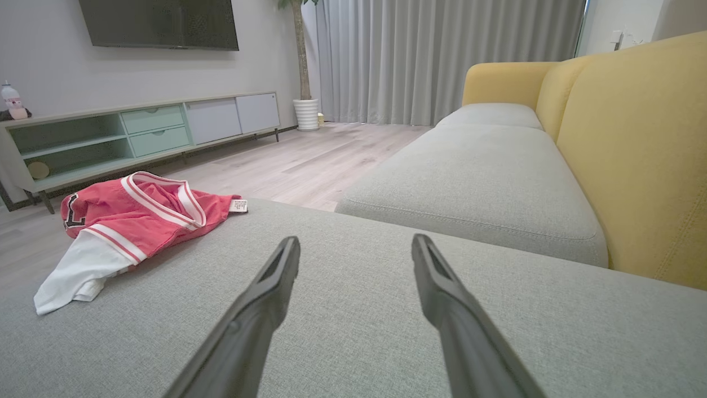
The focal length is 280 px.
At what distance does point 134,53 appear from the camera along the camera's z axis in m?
2.069

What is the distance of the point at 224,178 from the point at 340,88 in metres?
2.691

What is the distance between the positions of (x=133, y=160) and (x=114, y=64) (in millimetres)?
754

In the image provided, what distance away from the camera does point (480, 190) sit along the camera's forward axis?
2.007ft

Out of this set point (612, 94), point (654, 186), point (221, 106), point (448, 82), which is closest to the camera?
point (654, 186)

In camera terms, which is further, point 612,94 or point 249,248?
point 612,94

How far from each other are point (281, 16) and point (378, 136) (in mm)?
1789

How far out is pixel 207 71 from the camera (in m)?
2.617

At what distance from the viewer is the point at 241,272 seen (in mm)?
336

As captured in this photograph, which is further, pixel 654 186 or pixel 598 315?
pixel 654 186

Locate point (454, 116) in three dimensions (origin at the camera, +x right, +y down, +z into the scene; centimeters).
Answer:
(63.5, -51.6, 180.0)

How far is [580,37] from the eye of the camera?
2688 millimetres

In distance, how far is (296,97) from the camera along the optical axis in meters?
3.732

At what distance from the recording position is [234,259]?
14.37 inches

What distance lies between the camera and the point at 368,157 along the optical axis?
2358mm

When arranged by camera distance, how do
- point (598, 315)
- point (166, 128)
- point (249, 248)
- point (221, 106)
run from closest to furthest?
point (598, 315) → point (249, 248) → point (166, 128) → point (221, 106)

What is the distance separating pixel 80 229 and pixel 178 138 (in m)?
2.018

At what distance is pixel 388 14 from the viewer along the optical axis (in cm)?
351.6

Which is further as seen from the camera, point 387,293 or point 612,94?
point 612,94

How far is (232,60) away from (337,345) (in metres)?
3.226

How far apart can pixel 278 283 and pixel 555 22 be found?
389.6cm

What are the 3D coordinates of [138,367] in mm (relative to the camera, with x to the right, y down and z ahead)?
(-189, 148, 224)

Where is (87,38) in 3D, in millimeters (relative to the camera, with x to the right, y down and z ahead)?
(-1757, -1064, 1806)
